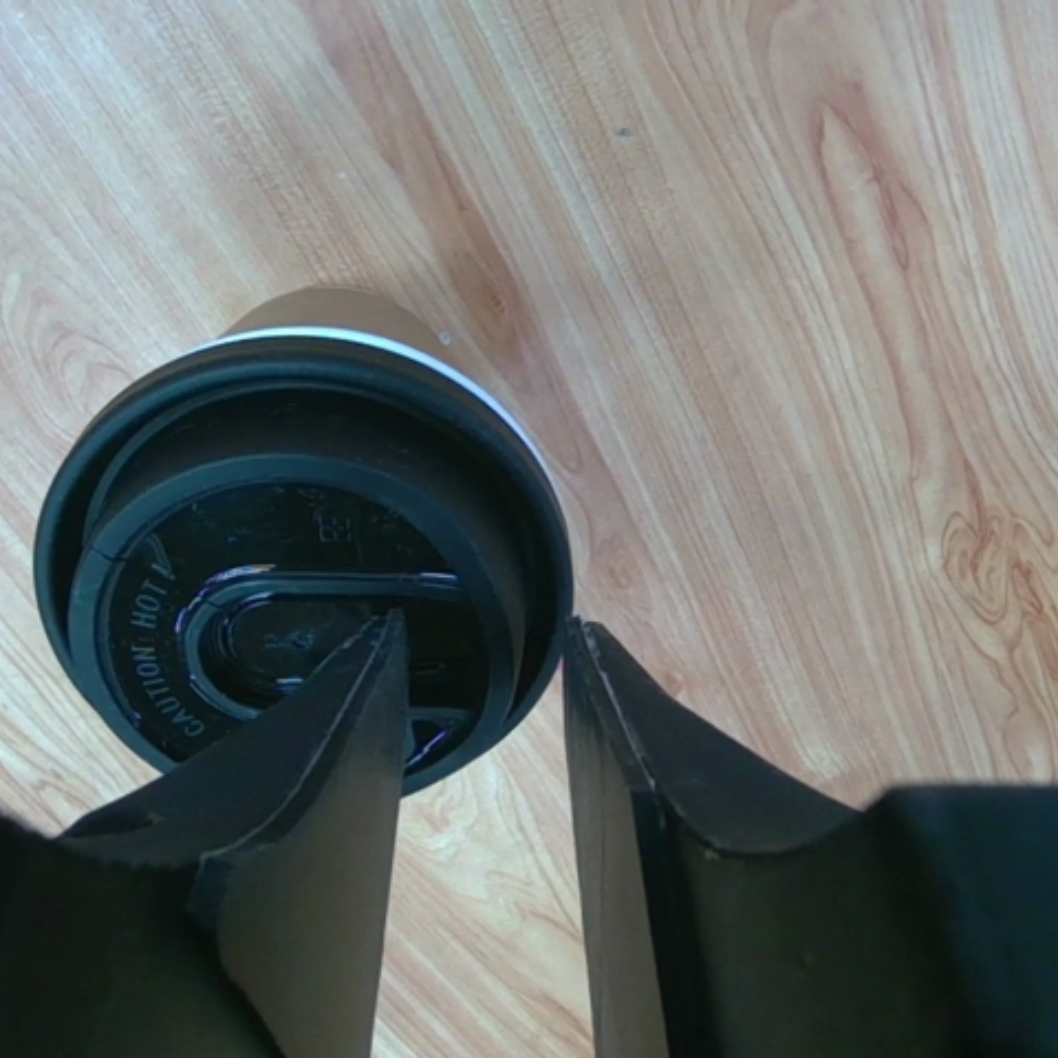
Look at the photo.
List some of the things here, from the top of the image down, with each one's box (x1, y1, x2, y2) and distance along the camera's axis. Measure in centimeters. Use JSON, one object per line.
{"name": "brown paper cup", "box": [227, 287, 447, 361], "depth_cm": 20.4}
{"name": "black plastic part", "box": [35, 337, 573, 789], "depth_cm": 13.8}

